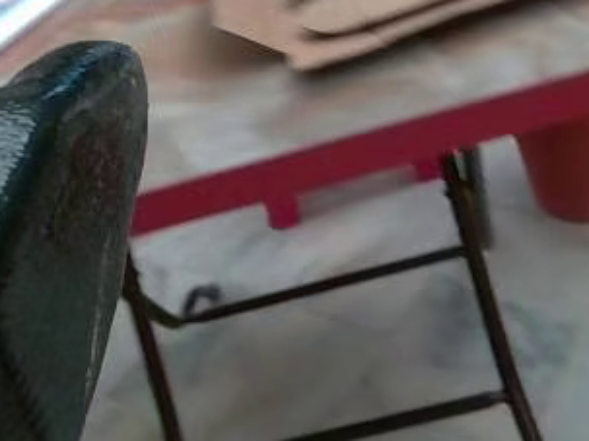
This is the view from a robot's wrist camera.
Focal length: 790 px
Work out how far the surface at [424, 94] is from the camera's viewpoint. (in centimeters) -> 26.0 centimeters.
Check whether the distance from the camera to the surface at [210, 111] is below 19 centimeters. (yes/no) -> No.
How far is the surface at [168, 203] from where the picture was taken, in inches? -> 10.5 inches.
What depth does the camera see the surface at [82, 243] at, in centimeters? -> 7.6 centimeters.
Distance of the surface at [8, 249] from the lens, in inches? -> 2.4 inches.
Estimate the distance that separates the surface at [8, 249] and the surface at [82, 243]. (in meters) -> 0.015 meters.
